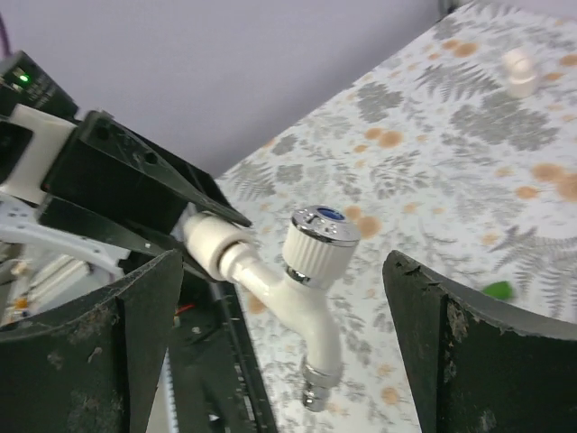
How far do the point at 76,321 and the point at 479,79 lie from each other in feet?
2.264

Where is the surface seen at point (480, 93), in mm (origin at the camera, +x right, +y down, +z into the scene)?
(320, -205, 578)

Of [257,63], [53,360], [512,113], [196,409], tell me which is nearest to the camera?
[53,360]

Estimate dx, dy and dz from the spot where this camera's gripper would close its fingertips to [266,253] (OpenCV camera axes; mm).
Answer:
(-33, 44, 450)

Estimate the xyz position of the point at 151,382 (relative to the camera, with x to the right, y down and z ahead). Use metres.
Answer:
(-0.044, 0.054, 0.114)

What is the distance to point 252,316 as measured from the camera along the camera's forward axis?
539mm

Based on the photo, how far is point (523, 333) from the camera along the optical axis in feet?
0.213

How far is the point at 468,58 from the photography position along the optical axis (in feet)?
2.097

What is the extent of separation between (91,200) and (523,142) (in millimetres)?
537

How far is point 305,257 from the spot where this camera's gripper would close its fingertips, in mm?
33

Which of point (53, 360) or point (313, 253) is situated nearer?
point (53, 360)

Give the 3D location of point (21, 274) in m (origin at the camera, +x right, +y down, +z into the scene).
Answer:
(-0.727, 0.156, 0.955)

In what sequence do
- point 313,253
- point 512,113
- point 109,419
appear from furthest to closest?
point 512,113 > point 313,253 > point 109,419

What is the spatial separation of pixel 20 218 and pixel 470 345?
1.923 feet

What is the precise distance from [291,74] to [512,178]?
497mm

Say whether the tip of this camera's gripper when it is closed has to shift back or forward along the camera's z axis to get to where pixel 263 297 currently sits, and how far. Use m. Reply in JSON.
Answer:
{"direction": "forward", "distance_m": 0.055}

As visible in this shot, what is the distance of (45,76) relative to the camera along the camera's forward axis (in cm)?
27.2

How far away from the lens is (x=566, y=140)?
1.515 feet

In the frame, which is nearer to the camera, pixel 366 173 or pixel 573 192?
pixel 573 192

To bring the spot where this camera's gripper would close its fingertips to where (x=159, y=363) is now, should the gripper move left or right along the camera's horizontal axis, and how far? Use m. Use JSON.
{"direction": "left", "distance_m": 0.042}

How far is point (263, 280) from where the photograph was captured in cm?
20.8

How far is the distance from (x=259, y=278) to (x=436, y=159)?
435mm

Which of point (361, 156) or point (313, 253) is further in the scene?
point (361, 156)

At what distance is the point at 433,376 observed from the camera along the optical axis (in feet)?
0.332

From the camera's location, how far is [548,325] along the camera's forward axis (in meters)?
0.073

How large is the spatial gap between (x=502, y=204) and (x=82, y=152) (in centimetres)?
47.1

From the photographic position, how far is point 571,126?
470mm
